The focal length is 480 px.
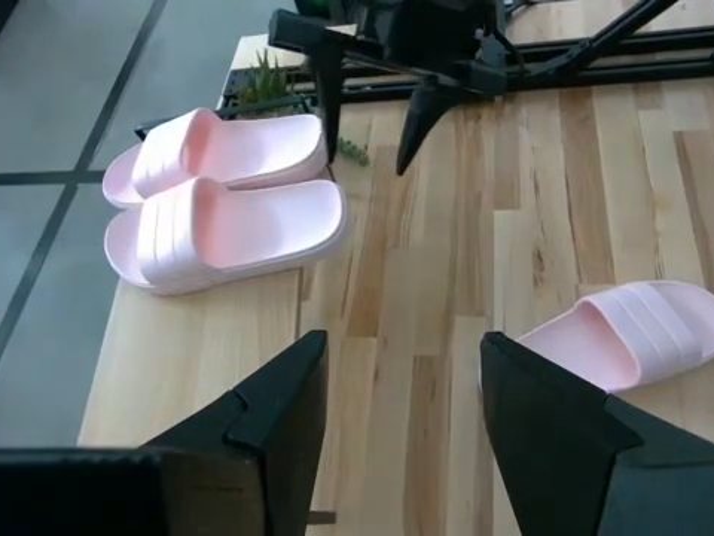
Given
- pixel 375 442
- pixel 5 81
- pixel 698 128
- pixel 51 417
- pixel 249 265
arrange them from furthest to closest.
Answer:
pixel 5 81 → pixel 51 417 → pixel 698 128 → pixel 375 442 → pixel 249 265

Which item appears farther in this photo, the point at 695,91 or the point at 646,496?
the point at 695,91

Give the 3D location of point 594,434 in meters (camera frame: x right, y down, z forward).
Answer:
(0.031, 0.022, 0.062)

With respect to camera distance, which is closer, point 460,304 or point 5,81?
point 460,304

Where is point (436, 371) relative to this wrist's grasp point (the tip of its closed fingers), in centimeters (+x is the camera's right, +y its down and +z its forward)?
(7.7, 9.7, 43.2)

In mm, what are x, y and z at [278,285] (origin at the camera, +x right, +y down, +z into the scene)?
(-74, 16, 461)

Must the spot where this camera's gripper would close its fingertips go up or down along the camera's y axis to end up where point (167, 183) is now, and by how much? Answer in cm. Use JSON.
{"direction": "up", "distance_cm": 10.3}

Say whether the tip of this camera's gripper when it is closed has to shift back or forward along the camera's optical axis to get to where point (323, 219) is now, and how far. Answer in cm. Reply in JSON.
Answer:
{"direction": "forward", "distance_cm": 33.4}

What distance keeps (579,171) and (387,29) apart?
0.387 m

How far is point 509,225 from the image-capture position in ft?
1.973

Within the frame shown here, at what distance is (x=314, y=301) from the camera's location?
616mm

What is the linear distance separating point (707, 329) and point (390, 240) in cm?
35.8

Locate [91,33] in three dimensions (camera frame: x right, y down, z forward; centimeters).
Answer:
(-148.9, -131.4, 272.2)

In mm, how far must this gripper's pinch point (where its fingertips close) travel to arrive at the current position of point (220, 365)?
362

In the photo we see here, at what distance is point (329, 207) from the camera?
17.56 inches

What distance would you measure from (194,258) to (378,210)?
296 mm

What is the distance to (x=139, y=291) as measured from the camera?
19.50 inches

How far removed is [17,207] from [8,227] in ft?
0.328

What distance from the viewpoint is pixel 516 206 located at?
0.612 metres

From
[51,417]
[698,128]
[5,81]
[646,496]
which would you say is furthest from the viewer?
[5,81]

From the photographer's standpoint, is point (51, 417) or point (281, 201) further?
point (51, 417)

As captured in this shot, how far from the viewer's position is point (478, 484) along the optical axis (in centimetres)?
48.0

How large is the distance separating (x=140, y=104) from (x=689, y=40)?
7.526ft

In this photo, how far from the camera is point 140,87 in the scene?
2390 millimetres

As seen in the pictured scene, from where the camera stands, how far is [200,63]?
2381 millimetres

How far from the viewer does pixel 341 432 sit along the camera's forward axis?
535 millimetres

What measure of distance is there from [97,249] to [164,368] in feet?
5.680
